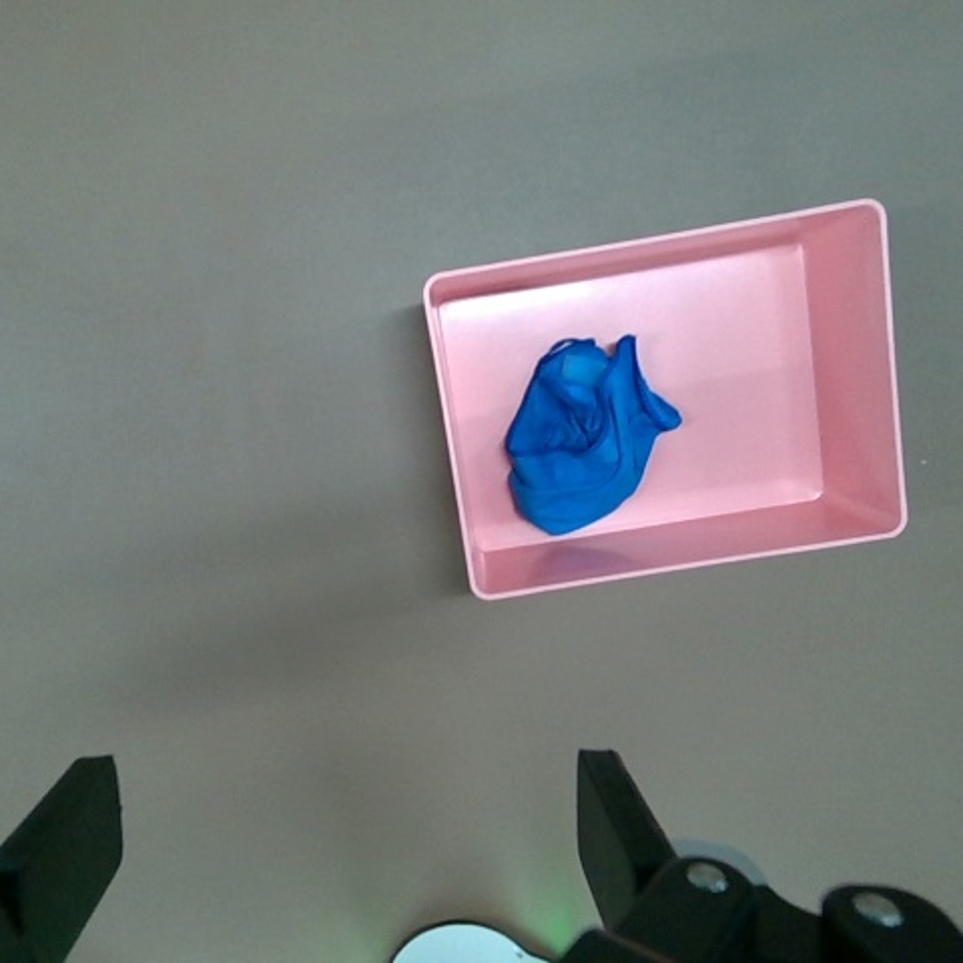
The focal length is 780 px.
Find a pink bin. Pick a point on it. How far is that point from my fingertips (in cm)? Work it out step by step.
Where the fingertips would meet: pixel (348, 767), depth ~ 16.4 cm
Pink bin: pixel (759, 319), depth ~ 63.3 cm
Forward = object depth - fingertip depth = 63.3 - 16.4 = 46.9 cm
Right of the fingertips ~ 30.5 cm
Down from the fingertips ~ -19.5 cm
Straight-line distance = sqrt(forward**2 + right**2 + down**2) = sqrt(46.9**2 + 30.5**2 + (-19.5)**2) = 59.2 cm
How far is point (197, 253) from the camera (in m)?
0.646
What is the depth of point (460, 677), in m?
0.698
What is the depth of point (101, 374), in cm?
66.7
